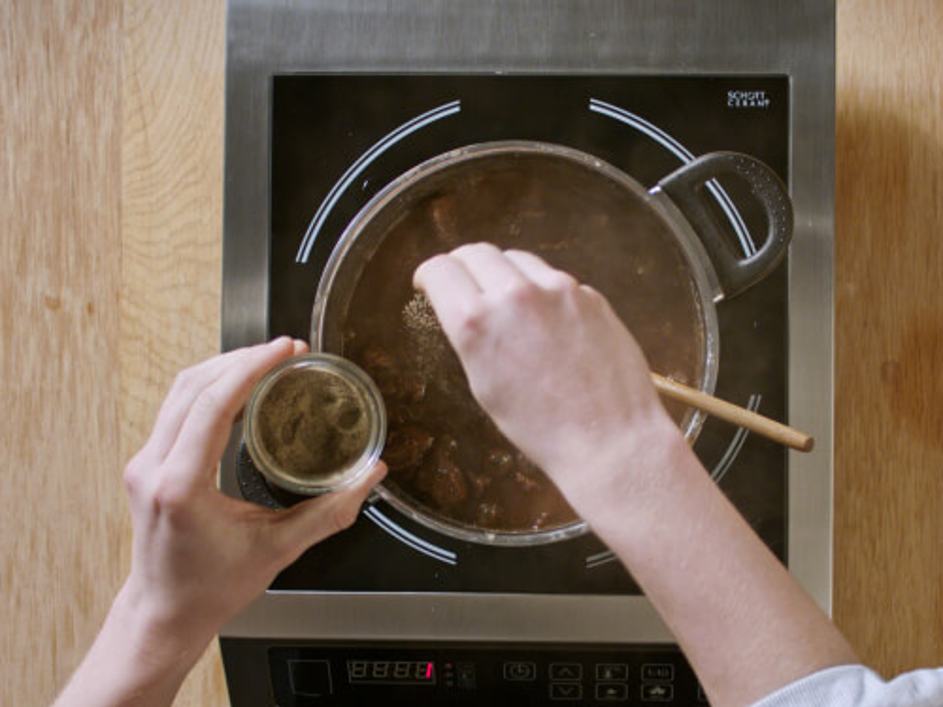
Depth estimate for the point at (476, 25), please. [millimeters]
Around 658 millimeters
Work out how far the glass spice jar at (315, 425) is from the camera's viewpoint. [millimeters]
Around 617 millimeters
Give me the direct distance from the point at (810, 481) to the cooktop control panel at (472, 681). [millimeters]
Around 204 millimeters
